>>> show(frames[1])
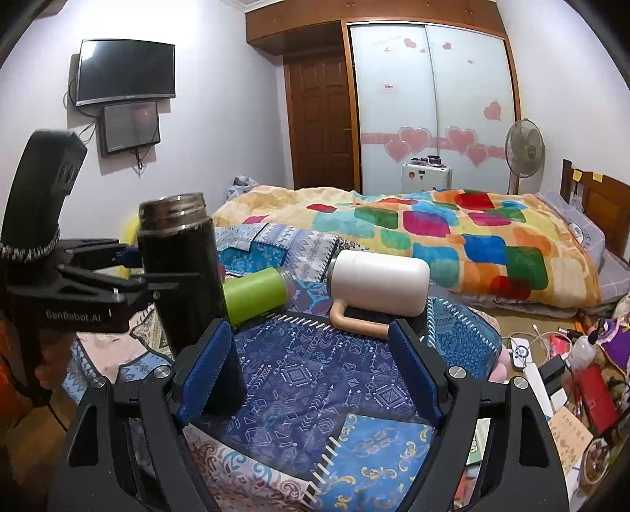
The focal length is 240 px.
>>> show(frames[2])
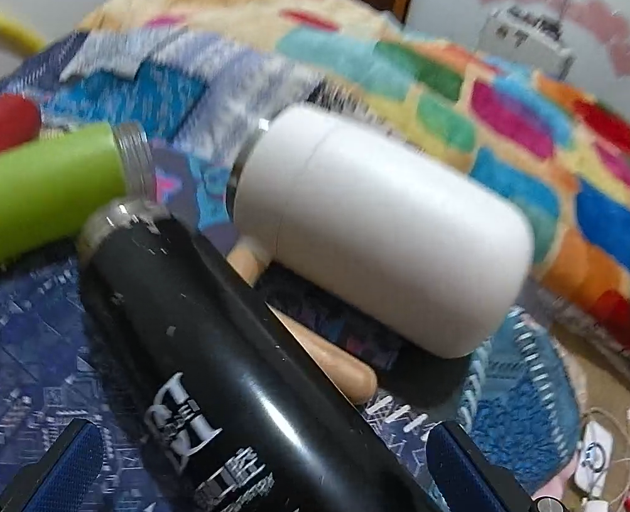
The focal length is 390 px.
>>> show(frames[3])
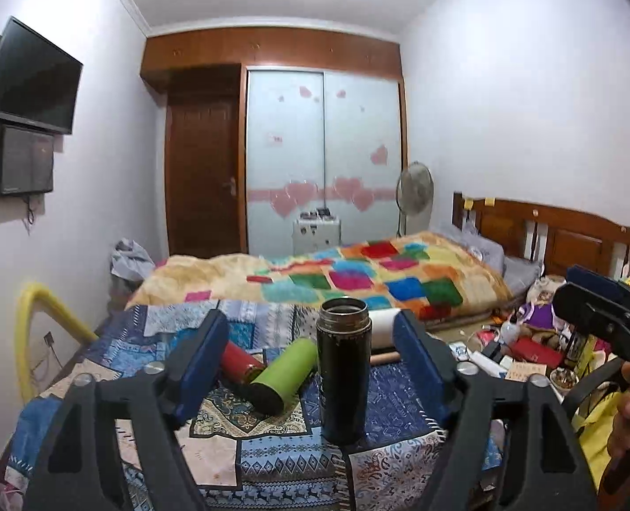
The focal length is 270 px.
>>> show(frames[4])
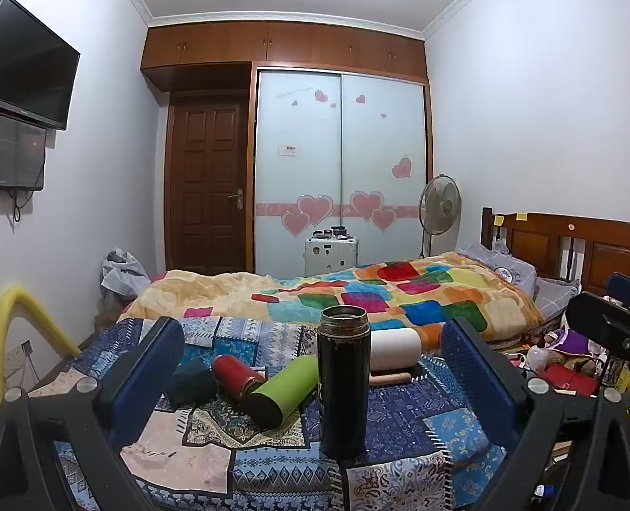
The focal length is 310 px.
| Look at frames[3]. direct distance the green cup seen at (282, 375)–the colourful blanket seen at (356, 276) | 74.3 centimetres. |
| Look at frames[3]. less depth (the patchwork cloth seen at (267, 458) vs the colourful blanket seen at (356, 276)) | The patchwork cloth. |
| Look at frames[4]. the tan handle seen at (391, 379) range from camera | 53.9 centimetres. |
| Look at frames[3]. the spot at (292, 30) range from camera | 189.3 centimetres. |
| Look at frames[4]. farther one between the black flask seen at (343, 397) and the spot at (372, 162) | The spot at (372, 162). |
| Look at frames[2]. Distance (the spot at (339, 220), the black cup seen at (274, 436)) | 9.4 centimetres. |
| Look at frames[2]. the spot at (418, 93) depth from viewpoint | 49.4 centimetres. |
